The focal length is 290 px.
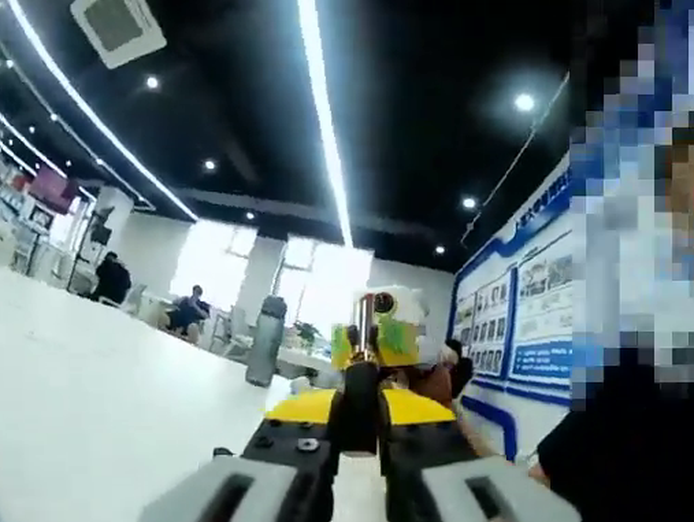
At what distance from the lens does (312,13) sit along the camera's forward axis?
47.07 inches

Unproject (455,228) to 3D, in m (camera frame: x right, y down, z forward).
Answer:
(1.456, -0.439, 3.688)

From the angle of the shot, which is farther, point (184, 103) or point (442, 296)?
point (442, 296)

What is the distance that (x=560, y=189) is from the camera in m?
1.764

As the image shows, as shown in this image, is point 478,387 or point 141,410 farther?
point 478,387

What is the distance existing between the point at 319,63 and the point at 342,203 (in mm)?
1972

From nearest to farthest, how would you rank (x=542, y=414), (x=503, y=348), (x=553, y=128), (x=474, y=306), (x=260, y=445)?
1. (x=260, y=445)
2. (x=542, y=414)
3. (x=553, y=128)
4. (x=503, y=348)
5. (x=474, y=306)

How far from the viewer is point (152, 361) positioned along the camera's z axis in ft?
1.635

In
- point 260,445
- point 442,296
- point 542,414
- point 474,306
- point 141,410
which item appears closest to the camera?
point 260,445

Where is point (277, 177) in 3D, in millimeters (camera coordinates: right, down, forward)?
(-922, -1088, 3603)

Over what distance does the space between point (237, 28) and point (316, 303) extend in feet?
13.115

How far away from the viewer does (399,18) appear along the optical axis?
4.615ft

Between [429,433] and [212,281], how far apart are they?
5.369 m

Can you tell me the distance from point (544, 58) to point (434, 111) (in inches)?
42.29

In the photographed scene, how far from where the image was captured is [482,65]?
1.559 metres

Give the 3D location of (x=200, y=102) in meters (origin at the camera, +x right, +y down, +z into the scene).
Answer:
(-1.603, -1.694, 2.481)

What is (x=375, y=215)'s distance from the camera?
12.824ft

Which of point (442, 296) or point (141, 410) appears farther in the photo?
point (442, 296)

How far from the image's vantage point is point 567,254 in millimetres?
1610

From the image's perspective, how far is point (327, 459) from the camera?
66mm

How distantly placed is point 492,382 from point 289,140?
320.2 cm

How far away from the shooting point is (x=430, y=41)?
1525 mm

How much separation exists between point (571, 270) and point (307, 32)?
2317mm
